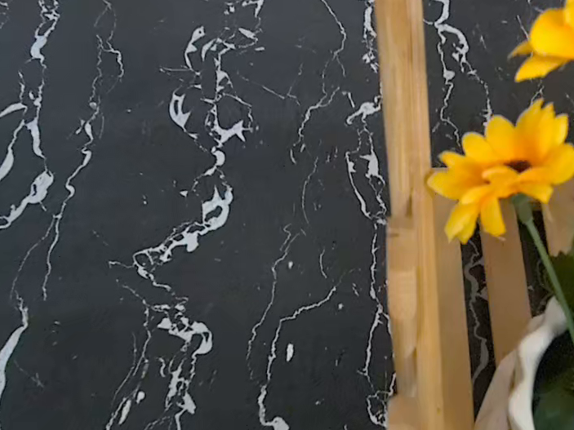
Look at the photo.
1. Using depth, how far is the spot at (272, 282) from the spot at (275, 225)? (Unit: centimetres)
3.3 cm or so.
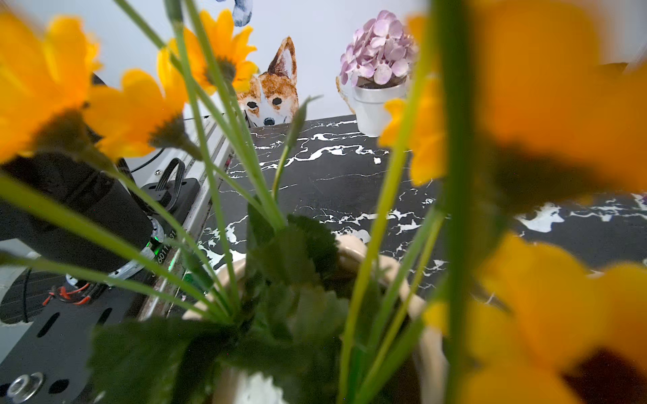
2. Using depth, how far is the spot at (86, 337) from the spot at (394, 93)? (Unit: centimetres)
34.1 cm or so.
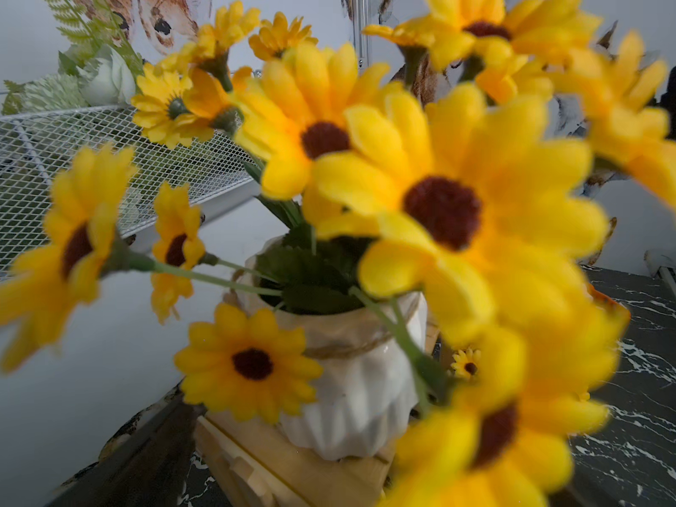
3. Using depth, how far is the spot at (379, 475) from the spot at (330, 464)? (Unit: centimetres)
2.3 cm or so.
